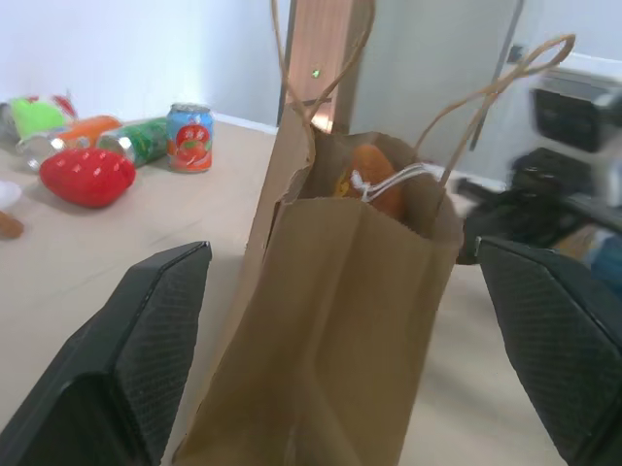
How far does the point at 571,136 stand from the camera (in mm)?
229

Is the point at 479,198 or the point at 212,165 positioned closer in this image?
the point at 479,198

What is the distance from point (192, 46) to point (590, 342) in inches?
38.79

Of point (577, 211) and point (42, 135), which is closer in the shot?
point (577, 211)

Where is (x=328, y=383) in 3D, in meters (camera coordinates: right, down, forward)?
(0.007, 0.067, 0.167)

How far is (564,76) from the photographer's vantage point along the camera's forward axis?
218 millimetres

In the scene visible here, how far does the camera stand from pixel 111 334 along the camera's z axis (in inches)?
2.38

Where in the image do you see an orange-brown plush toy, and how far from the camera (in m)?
(374, 180), 0.213 m

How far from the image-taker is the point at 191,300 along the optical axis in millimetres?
87

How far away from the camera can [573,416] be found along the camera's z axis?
65 mm

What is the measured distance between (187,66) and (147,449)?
955 mm

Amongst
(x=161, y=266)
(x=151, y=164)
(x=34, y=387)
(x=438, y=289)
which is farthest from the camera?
(x=151, y=164)

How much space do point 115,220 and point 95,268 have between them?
0.089 meters

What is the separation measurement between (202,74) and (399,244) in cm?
92.7

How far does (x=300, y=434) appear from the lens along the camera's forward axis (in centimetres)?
17.1

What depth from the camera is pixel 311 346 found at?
6.51 inches

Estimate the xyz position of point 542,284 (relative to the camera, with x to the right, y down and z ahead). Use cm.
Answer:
(4.5, 1.0, 7.4)

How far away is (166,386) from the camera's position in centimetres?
7.1
